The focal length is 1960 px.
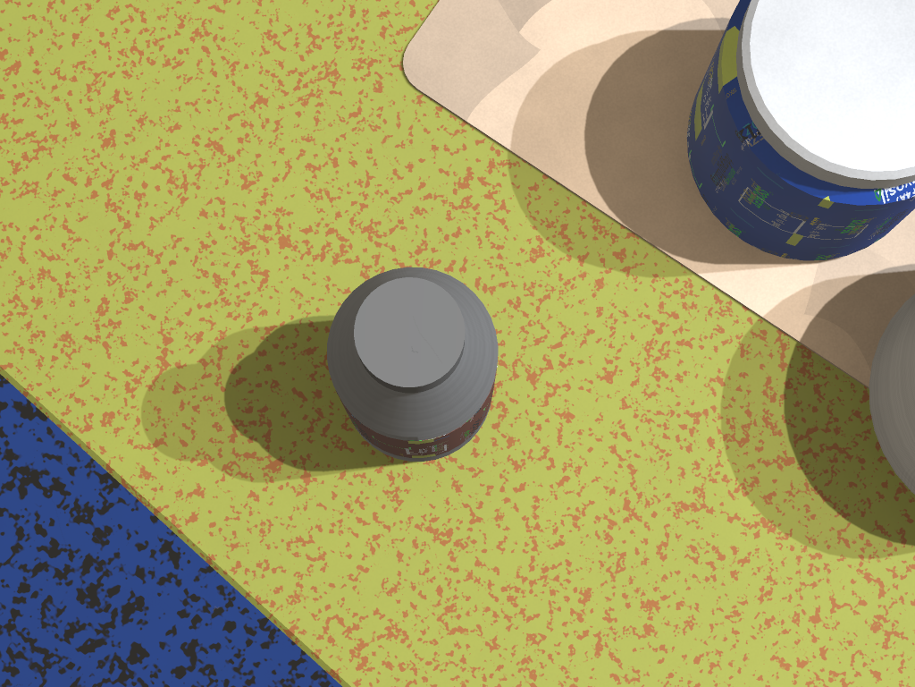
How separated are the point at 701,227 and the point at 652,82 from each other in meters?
0.052

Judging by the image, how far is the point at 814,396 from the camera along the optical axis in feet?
2.129

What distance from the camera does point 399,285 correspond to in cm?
53.0

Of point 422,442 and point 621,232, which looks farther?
point 621,232

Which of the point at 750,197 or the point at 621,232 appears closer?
the point at 750,197

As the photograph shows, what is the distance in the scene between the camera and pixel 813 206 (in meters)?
0.574

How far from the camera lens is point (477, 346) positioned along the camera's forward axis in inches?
21.77

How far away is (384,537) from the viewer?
64.2 cm

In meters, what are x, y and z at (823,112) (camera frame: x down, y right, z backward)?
(-0.064, 0.102, -0.546)

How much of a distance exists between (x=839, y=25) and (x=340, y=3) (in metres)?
0.191

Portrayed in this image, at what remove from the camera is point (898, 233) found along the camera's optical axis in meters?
0.655

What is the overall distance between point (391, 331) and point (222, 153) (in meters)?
0.158

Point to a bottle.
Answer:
(414, 362)

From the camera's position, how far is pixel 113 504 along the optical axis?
1.248 meters

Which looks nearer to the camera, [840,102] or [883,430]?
[840,102]

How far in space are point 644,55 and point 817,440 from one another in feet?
0.465

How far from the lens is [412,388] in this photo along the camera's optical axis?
529 mm

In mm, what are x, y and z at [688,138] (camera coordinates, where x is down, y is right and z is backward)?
(-68, 77, -649)
